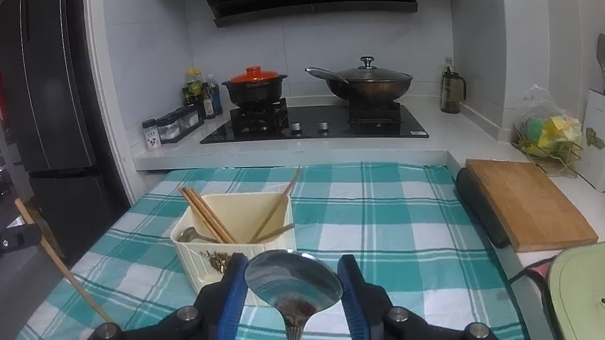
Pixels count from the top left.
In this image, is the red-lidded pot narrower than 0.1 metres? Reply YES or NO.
NO
